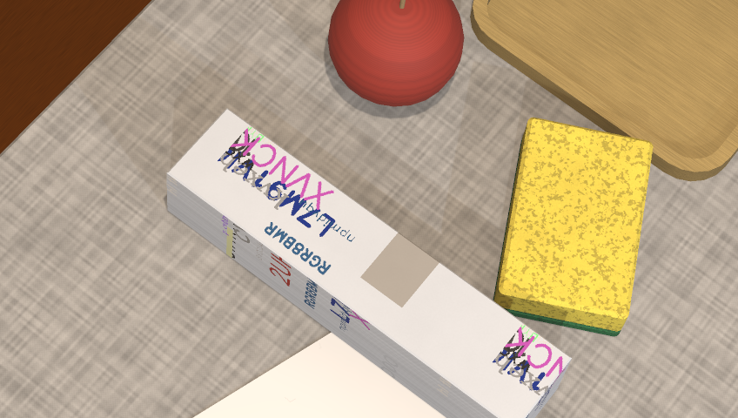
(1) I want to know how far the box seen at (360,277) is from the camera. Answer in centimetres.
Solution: The range from the camera to the box seen at (360,277) is 94.1 cm.
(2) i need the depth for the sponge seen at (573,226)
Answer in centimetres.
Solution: Seen from the camera, the sponge seen at (573,226) lies at a depth of 98.2 cm.
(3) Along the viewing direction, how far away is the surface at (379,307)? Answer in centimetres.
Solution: The surface at (379,307) is at a depth of 93.5 cm.
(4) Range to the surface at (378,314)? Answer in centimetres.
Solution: The depth of the surface at (378,314) is 93.4 cm.
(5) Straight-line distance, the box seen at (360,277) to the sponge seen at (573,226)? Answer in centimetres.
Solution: A string stretched from the box seen at (360,277) to the sponge seen at (573,226) would measure 11.4 cm.
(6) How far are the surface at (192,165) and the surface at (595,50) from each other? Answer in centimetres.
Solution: The distance separating the surface at (192,165) and the surface at (595,50) is roughly 23.1 cm.
